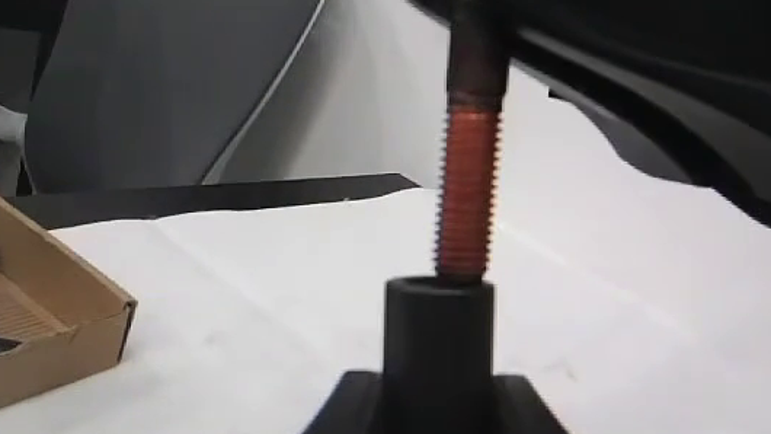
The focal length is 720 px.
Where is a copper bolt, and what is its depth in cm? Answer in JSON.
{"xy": [476, 80], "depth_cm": 10.7}
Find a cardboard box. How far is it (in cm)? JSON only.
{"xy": [42, 299], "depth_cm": 42.6}
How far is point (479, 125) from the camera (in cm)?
10.9
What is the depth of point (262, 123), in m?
1.055
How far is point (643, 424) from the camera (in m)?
0.517
